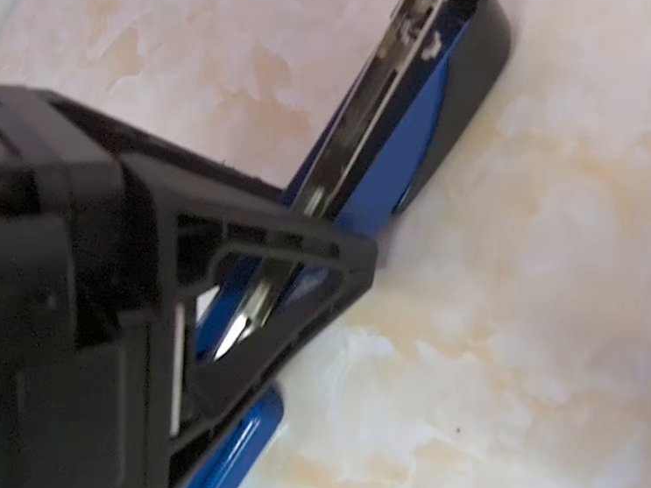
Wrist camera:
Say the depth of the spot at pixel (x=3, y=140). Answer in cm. 12
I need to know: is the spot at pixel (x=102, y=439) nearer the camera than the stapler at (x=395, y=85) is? Yes
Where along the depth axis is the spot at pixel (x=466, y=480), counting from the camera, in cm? 15
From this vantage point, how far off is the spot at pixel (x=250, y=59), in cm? 25
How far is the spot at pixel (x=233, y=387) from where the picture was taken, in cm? 14
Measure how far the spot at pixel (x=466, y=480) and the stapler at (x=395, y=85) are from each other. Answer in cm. 10
